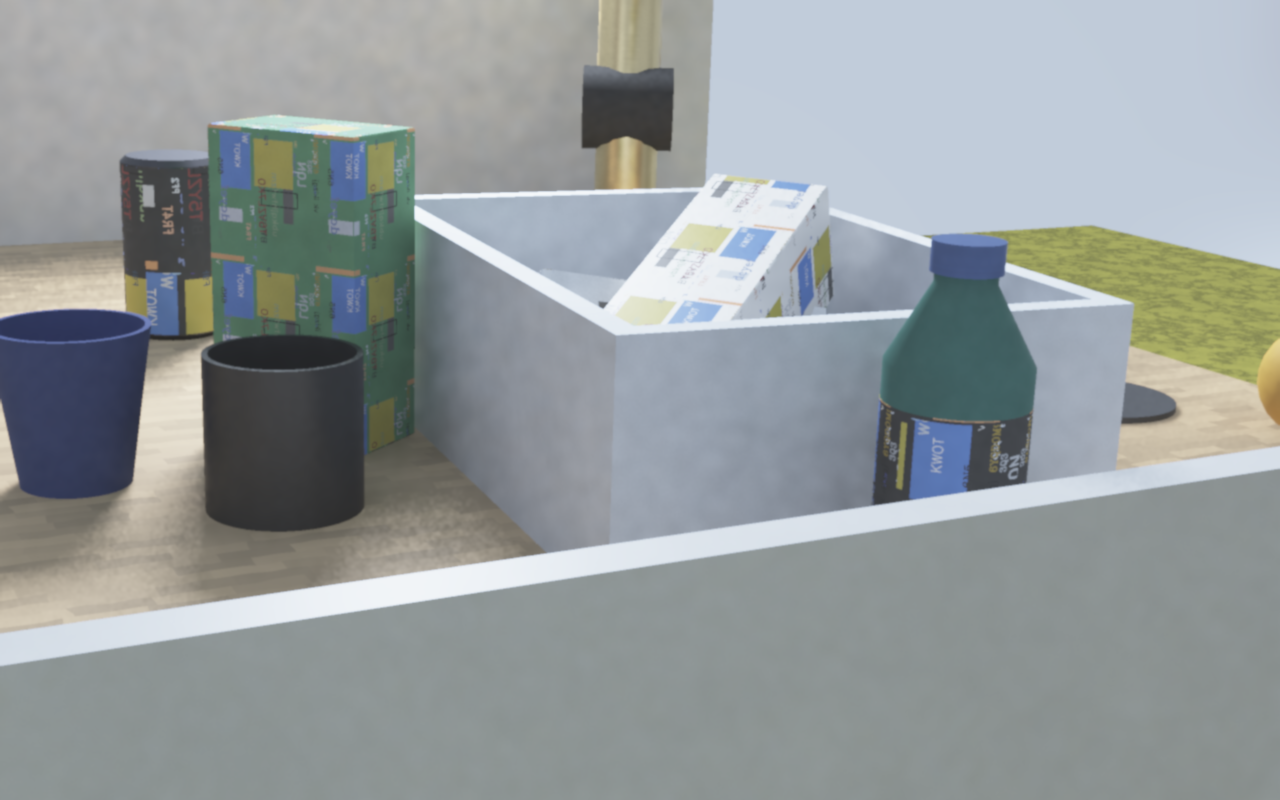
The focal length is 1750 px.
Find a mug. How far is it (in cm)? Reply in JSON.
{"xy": [283, 431], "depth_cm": 81.4}
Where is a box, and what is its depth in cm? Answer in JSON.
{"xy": [320, 246], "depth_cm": 91.9}
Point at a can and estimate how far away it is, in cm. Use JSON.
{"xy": [167, 241], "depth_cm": 116.6}
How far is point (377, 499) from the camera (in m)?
0.877
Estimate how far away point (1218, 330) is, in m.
5.312
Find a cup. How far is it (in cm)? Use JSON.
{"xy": [73, 398], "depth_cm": 84.2}
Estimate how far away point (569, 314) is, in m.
0.762
